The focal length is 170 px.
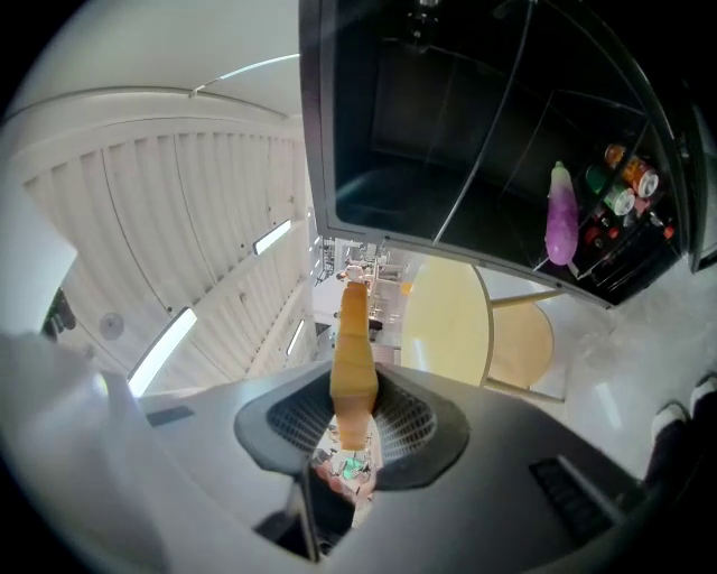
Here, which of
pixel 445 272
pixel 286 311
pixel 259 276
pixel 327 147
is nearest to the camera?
pixel 327 147

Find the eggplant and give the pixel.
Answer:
(561, 213)

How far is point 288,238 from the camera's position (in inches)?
149.37

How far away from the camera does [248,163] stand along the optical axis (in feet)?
6.337

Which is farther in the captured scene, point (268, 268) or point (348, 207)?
point (268, 268)

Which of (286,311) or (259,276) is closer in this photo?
(259,276)

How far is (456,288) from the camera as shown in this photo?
16.50 inches

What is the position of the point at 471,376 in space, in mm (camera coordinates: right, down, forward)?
(245, 203, 292)

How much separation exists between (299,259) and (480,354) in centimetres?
475.3

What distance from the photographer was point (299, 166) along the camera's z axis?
320.4 centimetres

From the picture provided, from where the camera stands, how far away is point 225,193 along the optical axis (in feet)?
5.672

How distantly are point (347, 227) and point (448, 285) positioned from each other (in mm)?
374

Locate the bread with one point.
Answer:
[353, 349]

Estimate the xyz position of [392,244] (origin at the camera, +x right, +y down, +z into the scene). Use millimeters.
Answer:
(56, -56, 253)

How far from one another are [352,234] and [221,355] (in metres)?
2.967

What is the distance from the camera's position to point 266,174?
2409 millimetres

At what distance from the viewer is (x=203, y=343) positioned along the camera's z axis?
1698mm

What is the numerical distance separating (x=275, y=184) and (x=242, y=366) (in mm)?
3439

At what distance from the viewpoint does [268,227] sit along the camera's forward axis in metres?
2.868
